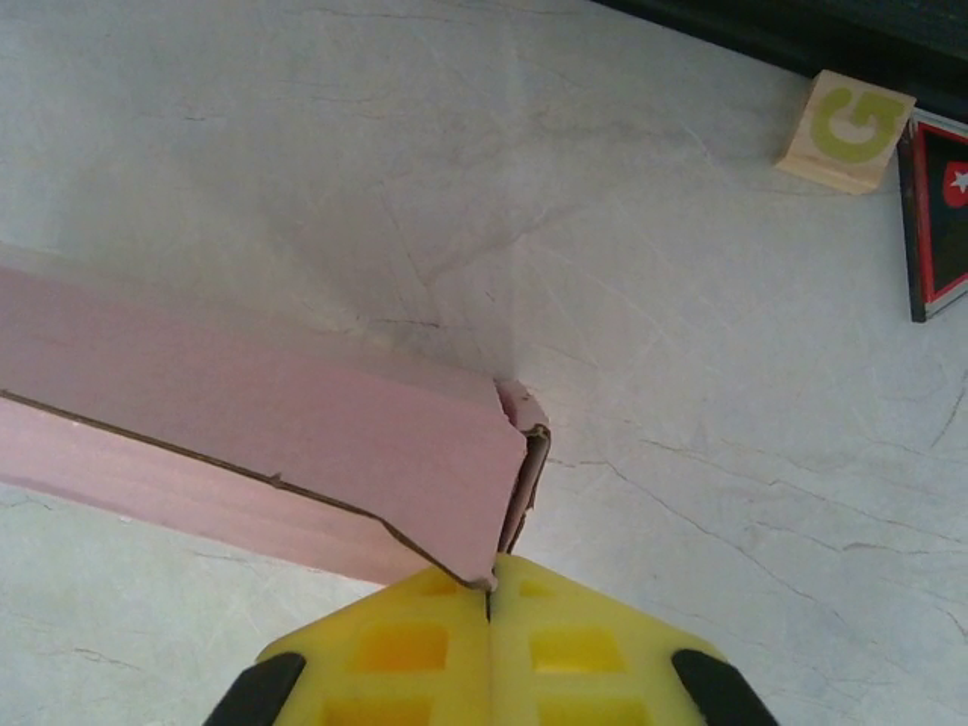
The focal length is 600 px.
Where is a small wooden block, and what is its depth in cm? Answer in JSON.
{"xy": [852, 124], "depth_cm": 18.7}
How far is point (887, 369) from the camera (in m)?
0.21
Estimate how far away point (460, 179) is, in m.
0.22
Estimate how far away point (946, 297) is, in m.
0.20
